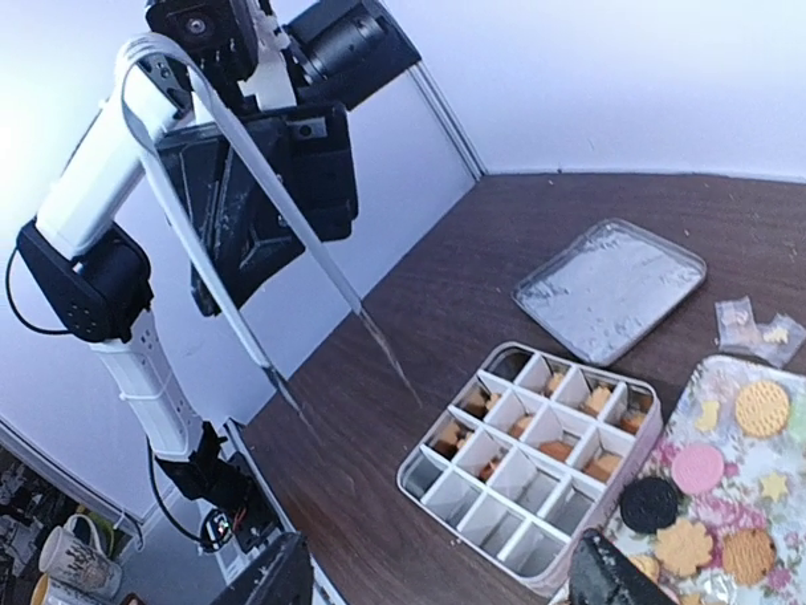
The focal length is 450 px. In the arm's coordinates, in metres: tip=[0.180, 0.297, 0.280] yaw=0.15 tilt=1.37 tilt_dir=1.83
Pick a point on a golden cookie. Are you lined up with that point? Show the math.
Golden cookie: pixel (761, 410)
Spot straight below the gripper: below the image
Offset right in the image ≈ 0.156 m
Offset up in the image ≈ 0.141 m
Image right, in the arm's axes = (cos(yaw), sin(yaw)) = (cos(0.15), sin(0.15)) = (0.989, 0.149)
Image up, in the arm's axes = (-sin(yaw), cos(yaw)) = (-0.149, 0.989)
Move = offset right × image right + offset up × image up = 0.156 × (0.989, 0.149) + 0.141 × (-0.149, 0.989) = (0.133, 0.163) m
Target = tip + move = (0.180, 0.297) + (0.133, 0.163) = (0.313, 0.460) m
Distance to move = √(0.133² + 0.163²) = 0.210 m
Lined up (within 0.02 m)? 0.210 ≥ 0.02, so no
